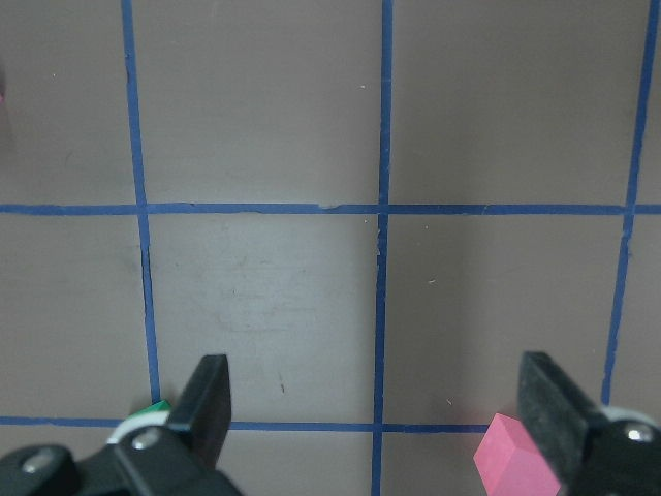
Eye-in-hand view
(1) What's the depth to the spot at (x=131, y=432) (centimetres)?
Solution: roughly 10.0 cm
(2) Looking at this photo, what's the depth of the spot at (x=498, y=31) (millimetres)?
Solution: roughly 436 mm
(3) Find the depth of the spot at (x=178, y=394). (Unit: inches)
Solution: roughly 20.3 in
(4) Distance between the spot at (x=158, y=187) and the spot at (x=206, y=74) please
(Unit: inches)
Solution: roughly 4.6 in
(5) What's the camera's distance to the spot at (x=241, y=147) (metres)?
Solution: roughly 0.462 m
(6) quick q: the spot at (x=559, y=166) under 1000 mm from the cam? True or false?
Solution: true
